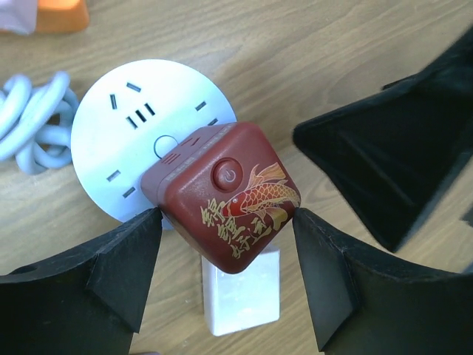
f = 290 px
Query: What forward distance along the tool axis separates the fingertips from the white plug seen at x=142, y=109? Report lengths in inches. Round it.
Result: around 2 inches
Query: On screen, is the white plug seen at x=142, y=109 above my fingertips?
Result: yes
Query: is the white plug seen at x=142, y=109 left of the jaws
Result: yes
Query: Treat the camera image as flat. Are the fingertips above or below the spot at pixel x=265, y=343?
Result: above
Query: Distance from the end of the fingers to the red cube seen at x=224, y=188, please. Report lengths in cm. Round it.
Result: around 3 centimeters
